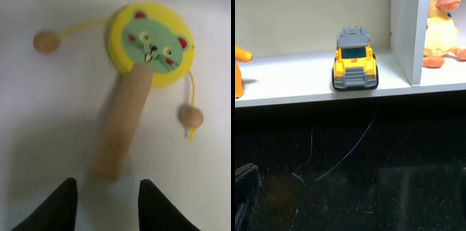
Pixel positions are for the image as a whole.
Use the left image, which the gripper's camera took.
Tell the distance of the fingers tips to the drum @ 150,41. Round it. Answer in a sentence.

Measured from the fingertips, the drum @ 150,41 is 9 cm away.

